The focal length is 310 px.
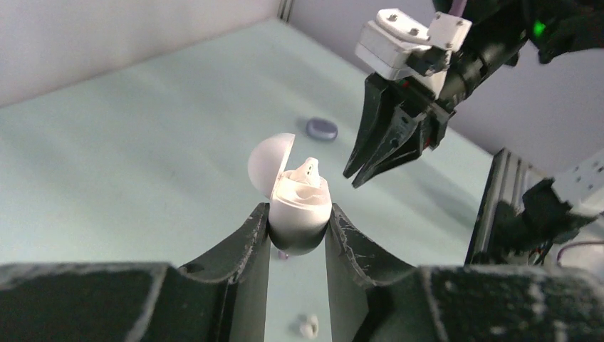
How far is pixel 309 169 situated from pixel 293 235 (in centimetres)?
3.0

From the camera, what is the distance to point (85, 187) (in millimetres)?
410

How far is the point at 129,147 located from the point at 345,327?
485mm

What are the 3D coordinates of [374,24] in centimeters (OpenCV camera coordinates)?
(4.9, -10.3, 21.4)

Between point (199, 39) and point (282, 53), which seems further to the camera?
point (282, 53)

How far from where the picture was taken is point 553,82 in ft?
2.19

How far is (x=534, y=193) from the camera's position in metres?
0.51

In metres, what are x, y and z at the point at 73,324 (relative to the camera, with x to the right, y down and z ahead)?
(-0.023, 0.015, 0.030)

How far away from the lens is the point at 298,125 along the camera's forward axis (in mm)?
618

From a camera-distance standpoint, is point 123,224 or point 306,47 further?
point 306,47

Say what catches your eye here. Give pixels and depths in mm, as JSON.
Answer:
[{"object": "purple case", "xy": [322, 129], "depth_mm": 600}]

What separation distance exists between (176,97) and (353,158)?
0.40m

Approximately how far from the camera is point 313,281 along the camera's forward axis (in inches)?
16.62

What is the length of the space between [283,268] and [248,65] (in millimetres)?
472

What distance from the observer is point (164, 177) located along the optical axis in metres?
0.46

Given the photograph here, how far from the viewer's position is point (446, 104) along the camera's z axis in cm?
26.3

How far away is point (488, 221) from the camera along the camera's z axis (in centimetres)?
60.4

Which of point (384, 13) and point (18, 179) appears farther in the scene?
point (18, 179)
